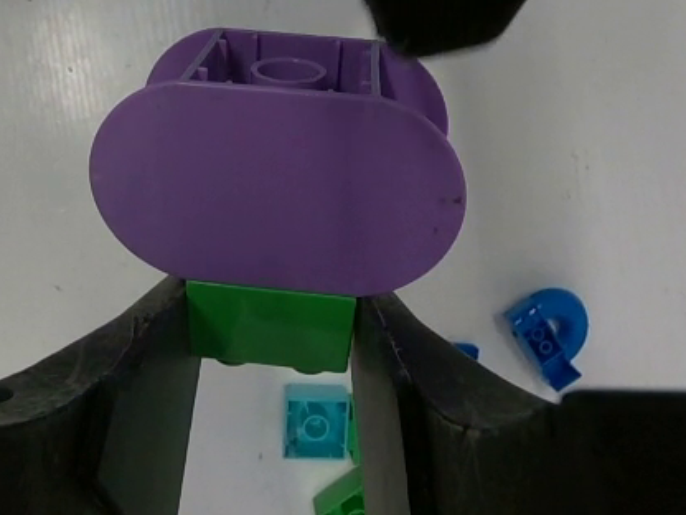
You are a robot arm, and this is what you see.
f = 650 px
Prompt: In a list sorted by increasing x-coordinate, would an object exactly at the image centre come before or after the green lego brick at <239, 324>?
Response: after

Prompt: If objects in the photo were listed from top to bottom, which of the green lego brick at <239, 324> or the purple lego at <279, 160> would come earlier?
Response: the purple lego

